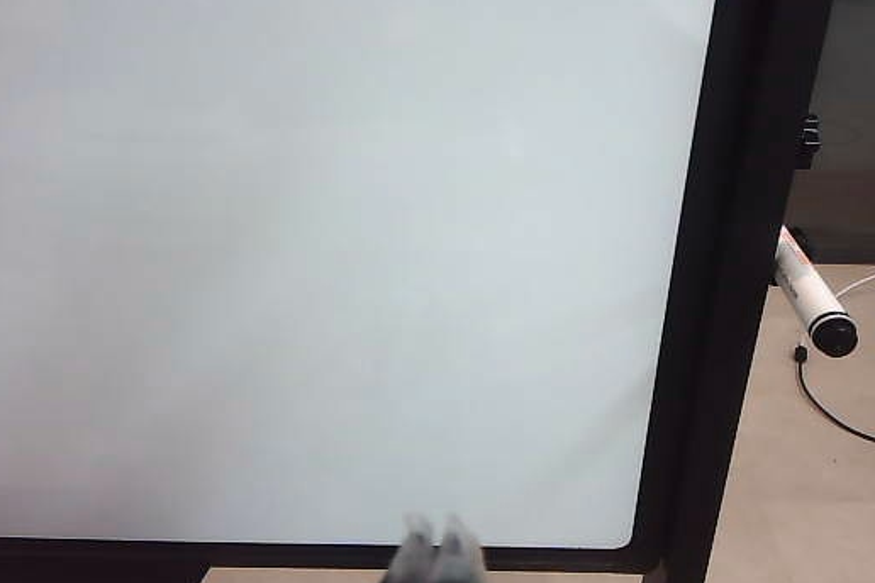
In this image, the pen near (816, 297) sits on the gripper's right.
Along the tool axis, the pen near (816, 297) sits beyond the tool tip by 17.5 centimetres.
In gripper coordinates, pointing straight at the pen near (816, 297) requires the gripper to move down.
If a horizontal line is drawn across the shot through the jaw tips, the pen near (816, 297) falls above it.
